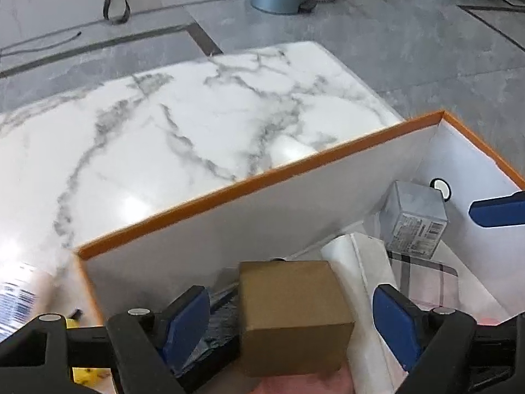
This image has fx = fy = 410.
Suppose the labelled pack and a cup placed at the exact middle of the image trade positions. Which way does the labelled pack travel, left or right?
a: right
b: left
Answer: a
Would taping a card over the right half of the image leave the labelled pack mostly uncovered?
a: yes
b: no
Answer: a
